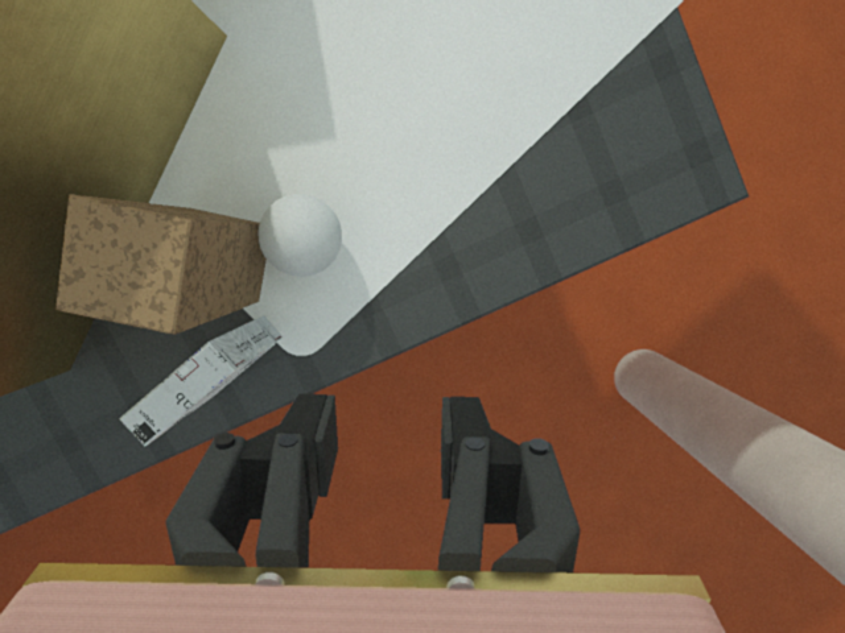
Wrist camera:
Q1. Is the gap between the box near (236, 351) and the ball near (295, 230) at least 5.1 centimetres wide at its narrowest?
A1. no

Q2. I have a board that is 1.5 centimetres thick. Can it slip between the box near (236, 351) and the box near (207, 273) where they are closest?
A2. no

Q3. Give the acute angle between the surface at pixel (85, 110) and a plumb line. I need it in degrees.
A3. ~0°

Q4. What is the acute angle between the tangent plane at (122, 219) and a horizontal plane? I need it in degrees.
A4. ~0°

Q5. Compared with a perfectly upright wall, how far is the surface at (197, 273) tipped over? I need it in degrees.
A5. ~0°

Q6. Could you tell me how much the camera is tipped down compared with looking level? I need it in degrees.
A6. ~82°

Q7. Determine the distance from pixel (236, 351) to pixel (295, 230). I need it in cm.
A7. ~6.0 centimetres

